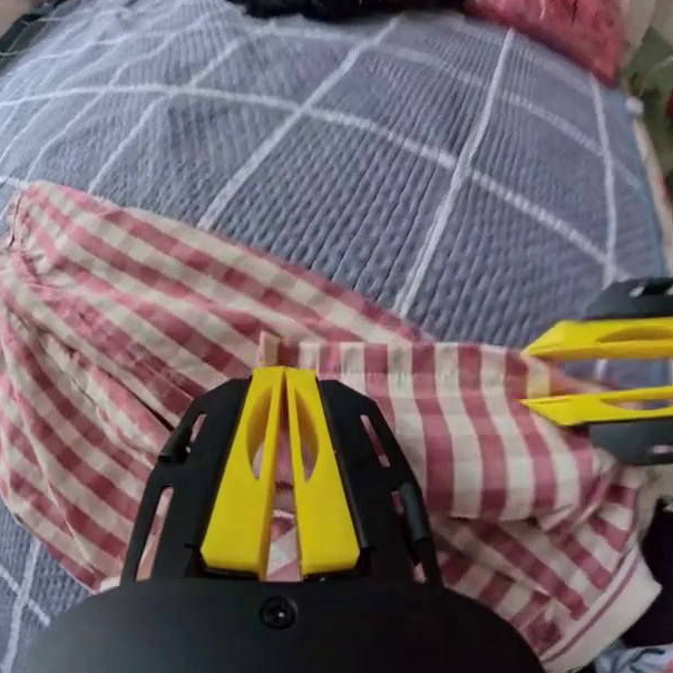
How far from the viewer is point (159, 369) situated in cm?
16.0

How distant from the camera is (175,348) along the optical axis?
16.2cm

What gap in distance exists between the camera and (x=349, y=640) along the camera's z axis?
0.122ft

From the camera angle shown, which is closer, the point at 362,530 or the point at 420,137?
the point at 362,530

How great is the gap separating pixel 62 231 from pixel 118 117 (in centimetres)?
17.8

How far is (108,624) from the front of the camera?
0.095ft

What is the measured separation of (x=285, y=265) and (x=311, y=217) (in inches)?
1.82

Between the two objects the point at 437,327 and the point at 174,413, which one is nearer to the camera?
the point at 174,413

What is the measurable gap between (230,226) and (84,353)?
13.5 centimetres

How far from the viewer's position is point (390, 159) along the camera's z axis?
231 mm

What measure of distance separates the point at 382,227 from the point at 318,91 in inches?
6.90

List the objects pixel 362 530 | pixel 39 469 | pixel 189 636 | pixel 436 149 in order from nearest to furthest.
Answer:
pixel 189 636 → pixel 362 530 → pixel 39 469 → pixel 436 149

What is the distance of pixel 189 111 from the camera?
250 mm

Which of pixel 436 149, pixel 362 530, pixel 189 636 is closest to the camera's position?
pixel 189 636

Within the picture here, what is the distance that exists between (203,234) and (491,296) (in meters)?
0.20

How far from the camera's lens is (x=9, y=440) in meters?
0.14

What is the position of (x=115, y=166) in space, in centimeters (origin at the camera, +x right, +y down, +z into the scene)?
(-20.7, -17.6, 23.3)

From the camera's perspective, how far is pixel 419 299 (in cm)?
19.9

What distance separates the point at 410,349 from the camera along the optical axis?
177 mm

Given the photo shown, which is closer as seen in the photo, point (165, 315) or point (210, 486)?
point (210, 486)

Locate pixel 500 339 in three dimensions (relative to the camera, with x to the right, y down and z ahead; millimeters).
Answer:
(108, 0, 192)

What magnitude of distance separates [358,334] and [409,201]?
0.378 ft

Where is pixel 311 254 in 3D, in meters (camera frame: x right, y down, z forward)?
(-0.016, -0.055, 0.206)
